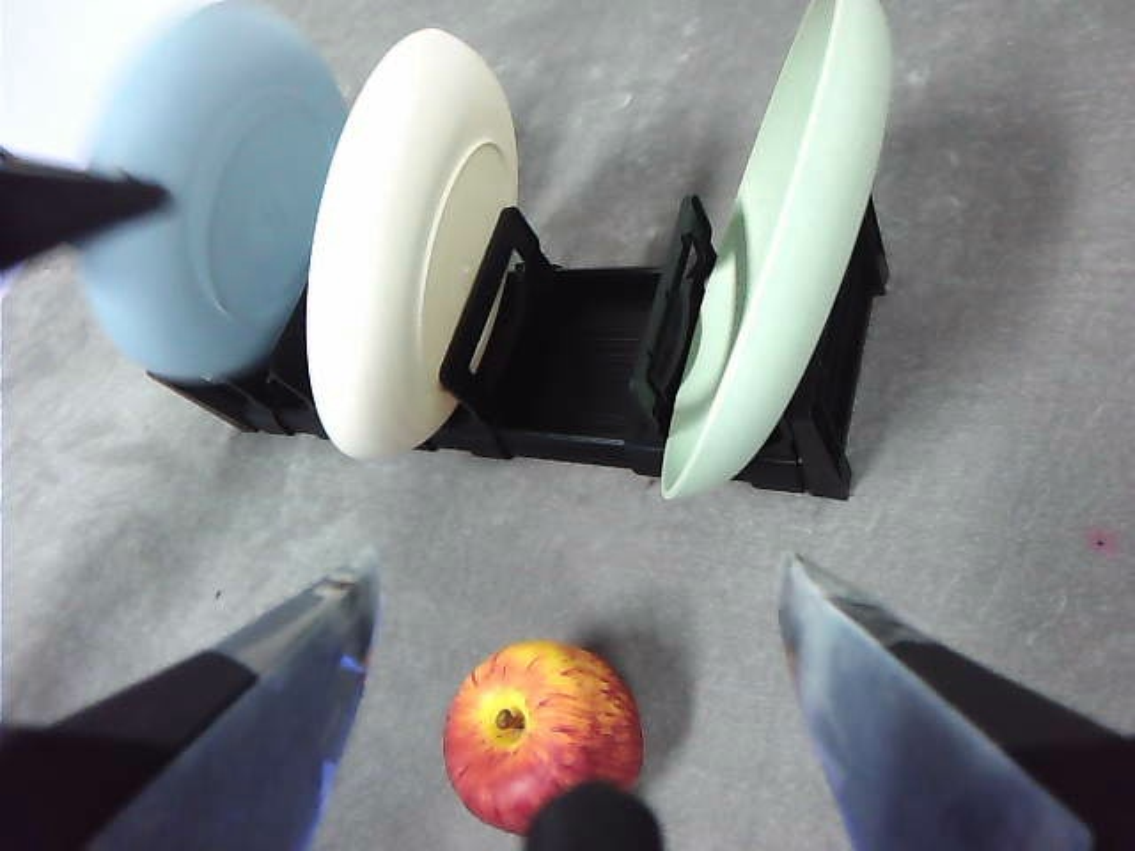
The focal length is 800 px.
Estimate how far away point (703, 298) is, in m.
0.393
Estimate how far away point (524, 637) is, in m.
0.380
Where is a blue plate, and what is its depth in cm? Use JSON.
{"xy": [226, 114], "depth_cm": 35.5}
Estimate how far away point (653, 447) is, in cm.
37.1
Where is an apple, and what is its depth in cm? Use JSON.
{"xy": [541, 722], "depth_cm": 28.7}
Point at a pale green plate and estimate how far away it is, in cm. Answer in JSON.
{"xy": [809, 172], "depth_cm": 21.4}
